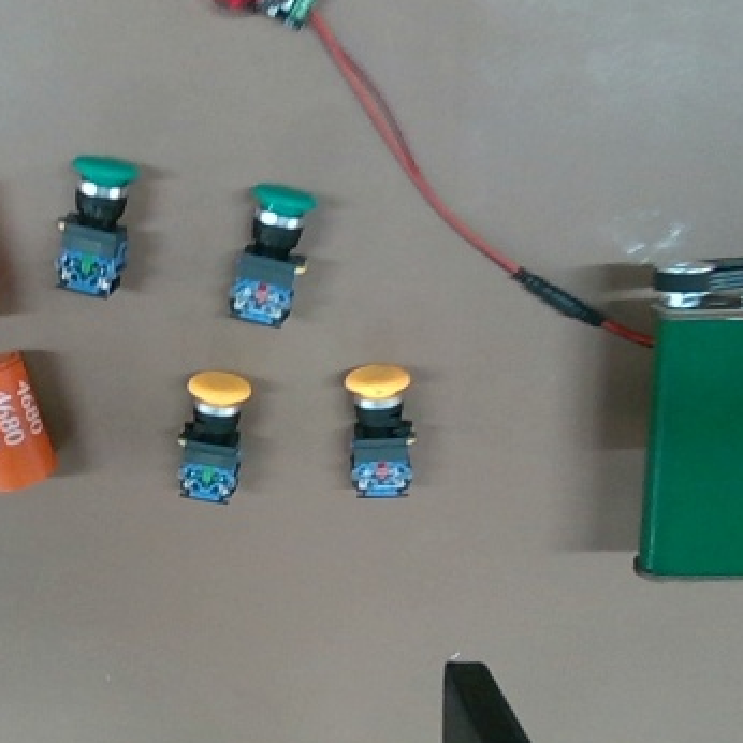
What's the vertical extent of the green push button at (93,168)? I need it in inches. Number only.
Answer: 1.3
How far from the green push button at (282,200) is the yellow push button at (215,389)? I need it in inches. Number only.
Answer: 4.8
